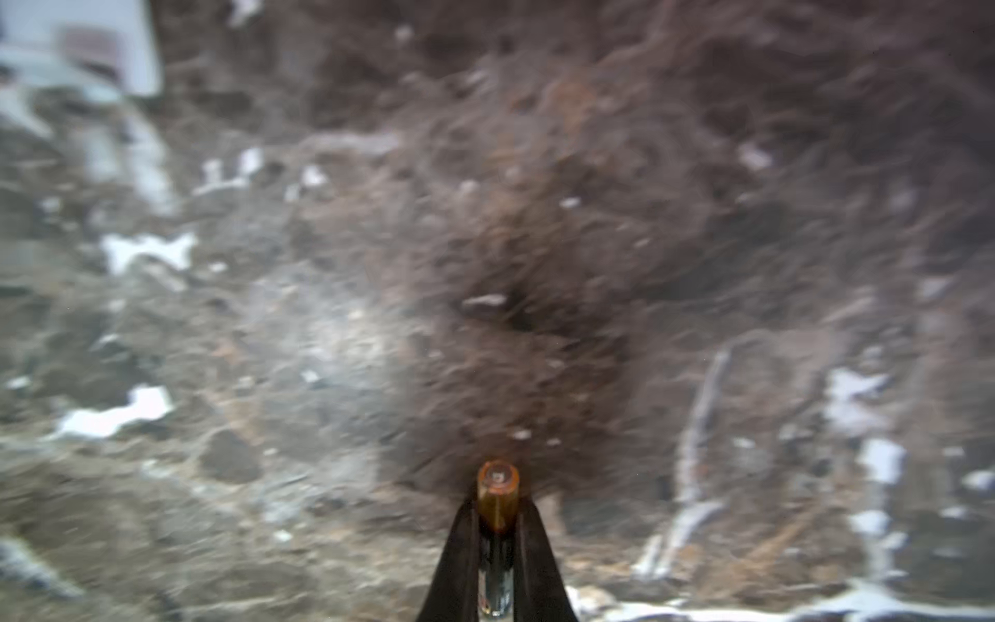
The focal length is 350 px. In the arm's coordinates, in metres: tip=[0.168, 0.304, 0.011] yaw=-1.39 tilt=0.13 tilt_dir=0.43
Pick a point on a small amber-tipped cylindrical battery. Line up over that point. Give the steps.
Small amber-tipped cylindrical battery: pixel (498, 485)
Spot straight below the gripper: (489, 522)
Offset right in the picture ~ 0.003 m
Offset up in the picture ~ 0.015 m
Picture right, in the arm's axes = (cos(yaw), sin(yaw)) = (cos(-1.39), sin(-1.39)) = (0.180, -0.984)
Picture up, in the arm's axes = (-sin(yaw), cos(yaw)) = (0.984, 0.180)
Move = offset right * picture right + offset up * picture up = 0.003 * (0.180, -0.984) + 0.015 * (0.984, 0.180) = (0.015, 0.000) m
Target = tip + move = (0.168, 0.304) + (0.015, 0.000) = (0.183, 0.304) m
Length of the move = sqrt(0.015**2 + 0.000**2) = 0.015 m
Lined up before moving (within 0.02 m)? 0.015 < 0.02, so yes
